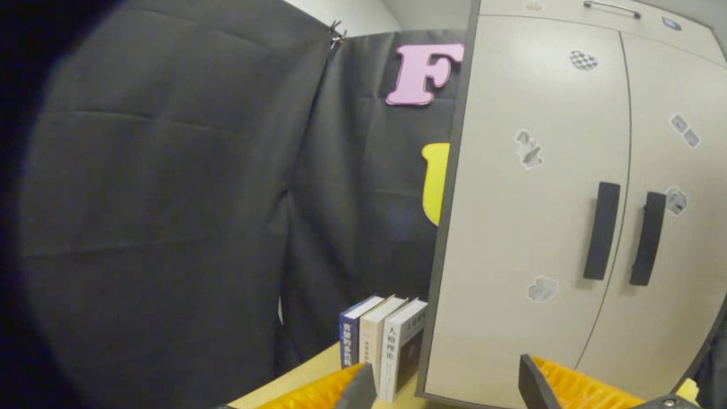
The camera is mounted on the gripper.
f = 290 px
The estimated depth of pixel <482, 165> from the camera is 392 mm.
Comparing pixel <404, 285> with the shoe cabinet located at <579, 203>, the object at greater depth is pixel <404, 285>.
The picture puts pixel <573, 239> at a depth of 319 mm.
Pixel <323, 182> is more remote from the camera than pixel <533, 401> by 967 mm.
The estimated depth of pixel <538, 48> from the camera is 345 mm.
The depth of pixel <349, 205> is 1030 mm.
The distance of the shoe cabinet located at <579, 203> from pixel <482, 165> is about 157 mm.
